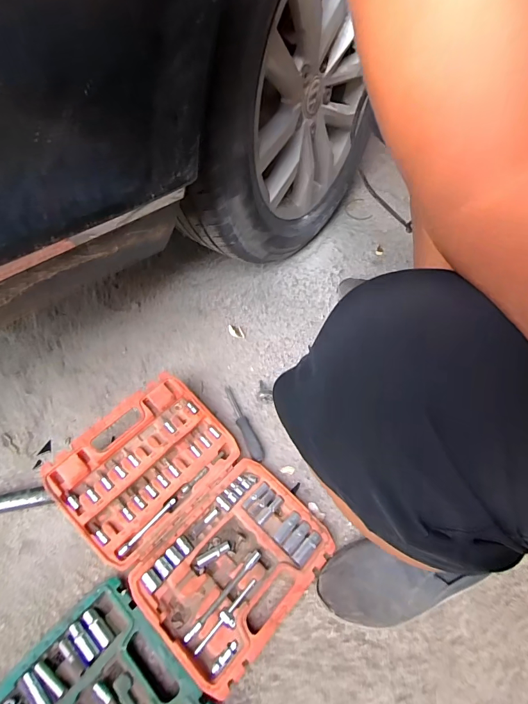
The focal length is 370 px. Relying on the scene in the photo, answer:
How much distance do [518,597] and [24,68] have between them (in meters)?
0.86

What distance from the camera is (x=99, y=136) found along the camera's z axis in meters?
0.34

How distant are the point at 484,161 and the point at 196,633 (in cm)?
61.7

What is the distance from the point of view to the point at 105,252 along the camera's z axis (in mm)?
465

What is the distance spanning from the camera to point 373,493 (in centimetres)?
22.0

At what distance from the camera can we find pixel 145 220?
0.47m

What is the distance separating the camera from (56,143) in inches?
12.88

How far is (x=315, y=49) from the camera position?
2.040ft

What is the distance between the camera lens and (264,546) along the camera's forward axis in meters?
0.57

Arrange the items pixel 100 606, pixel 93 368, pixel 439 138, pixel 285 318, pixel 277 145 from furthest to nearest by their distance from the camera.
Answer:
pixel 285 318 > pixel 93 368 > pixel 277 145 > pixel 100 606 > pixel 439 138

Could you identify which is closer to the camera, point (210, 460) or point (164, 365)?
point (210, 460)

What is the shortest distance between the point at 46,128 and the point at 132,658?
61.7 centimetres

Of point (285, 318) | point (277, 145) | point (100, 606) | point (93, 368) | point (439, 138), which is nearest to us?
point (439, 138)

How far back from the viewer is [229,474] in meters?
0.62

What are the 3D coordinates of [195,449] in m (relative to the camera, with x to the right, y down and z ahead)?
(-0.116, 0.163, 0.626)

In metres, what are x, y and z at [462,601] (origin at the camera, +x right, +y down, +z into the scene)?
(0.289, 0.364, 0.547)

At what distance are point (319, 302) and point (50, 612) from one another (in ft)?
2.35

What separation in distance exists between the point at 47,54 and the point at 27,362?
0.61m

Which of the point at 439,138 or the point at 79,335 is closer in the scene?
the point at 439,138

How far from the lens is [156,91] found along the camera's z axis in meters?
0.34

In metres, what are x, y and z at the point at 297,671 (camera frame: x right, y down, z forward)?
(0.047, 0.448, 0.526)

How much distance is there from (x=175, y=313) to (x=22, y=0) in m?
0.59
